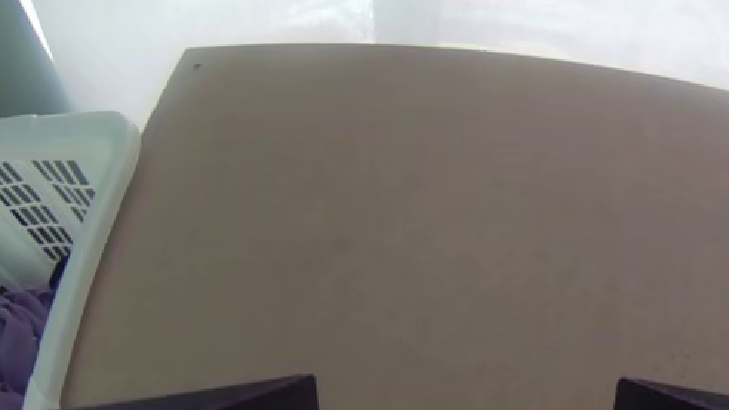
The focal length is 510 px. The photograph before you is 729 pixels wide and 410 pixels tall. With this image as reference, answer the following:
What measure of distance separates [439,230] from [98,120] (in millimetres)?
299

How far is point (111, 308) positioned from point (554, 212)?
0.997 feet

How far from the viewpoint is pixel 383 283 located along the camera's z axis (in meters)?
0.303

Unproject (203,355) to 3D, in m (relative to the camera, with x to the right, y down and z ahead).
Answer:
(-0.100, 0.087, 0.289)

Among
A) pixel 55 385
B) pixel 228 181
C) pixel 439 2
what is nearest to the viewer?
pixel 55 385

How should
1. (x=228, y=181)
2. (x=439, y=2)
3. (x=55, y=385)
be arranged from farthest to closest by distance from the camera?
1. (x=439, y=2)
2. (x=228, y=181)
3. (x=55, y=385)

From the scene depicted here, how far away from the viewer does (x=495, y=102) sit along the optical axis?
14.78 inches

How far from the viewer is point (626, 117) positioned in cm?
36.0

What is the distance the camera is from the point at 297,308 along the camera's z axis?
0.300 metres

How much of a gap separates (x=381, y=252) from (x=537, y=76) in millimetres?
200

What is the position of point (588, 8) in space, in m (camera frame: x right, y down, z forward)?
(0.267, -0.255, 0.562)

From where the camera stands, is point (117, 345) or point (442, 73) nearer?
point (117, 345)

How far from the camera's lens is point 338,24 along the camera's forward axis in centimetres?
64.1

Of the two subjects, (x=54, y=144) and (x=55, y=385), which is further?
(x=54, y=144)

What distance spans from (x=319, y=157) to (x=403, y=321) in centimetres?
13.5

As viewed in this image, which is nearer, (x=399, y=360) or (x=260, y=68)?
(x=399, y=360)

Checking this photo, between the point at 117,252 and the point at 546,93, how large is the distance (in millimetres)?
342

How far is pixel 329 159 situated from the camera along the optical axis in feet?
1.176

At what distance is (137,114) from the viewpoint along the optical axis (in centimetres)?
80.2

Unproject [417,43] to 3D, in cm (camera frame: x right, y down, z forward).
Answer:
(6.3, -21.4, 65.0)

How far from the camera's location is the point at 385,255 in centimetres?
31.3

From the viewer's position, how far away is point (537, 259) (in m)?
0.301
